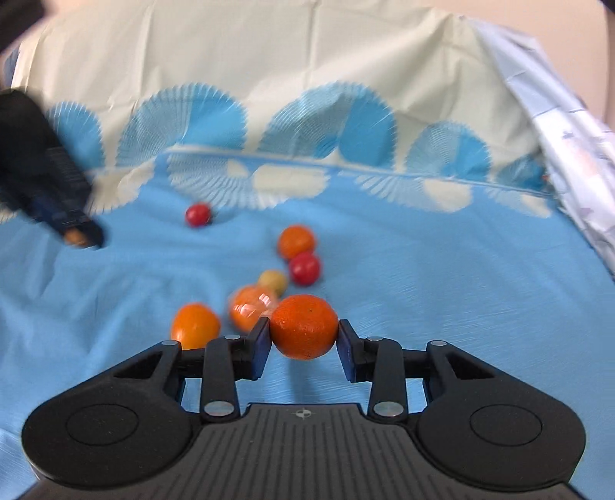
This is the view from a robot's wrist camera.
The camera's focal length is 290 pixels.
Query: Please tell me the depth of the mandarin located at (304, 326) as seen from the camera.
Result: approximately 12.1 centimetres
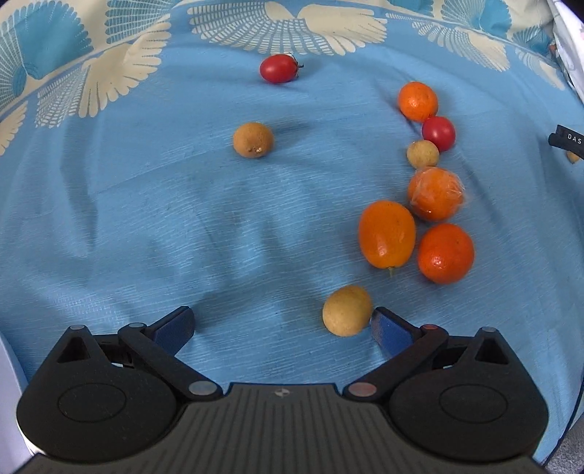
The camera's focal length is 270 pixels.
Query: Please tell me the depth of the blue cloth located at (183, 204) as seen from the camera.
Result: approximately 17.2 centimetres
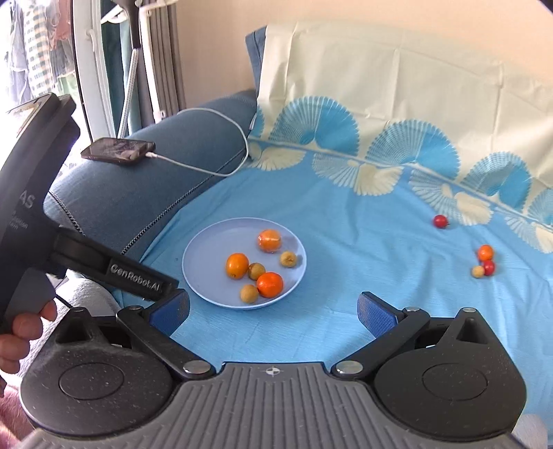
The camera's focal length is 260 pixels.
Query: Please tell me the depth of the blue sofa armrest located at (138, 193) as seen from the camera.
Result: approximately 40.2 centimetres
